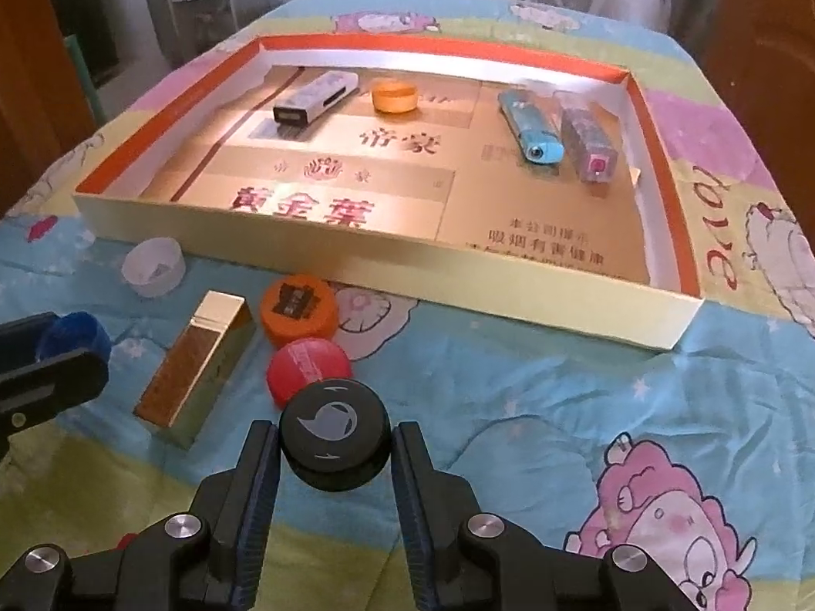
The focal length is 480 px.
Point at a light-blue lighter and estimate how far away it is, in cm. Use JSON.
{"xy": [538, 140], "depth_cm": 23.4}
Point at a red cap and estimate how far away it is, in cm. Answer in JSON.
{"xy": [311, 359], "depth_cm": 16.5}
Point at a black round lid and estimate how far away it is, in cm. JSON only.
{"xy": [337, 425], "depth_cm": 12.1}
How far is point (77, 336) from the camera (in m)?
0.161
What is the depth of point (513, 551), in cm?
6.6
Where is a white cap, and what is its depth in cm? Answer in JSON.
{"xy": [153, 268], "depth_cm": 21.4}
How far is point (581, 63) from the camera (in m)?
0.275
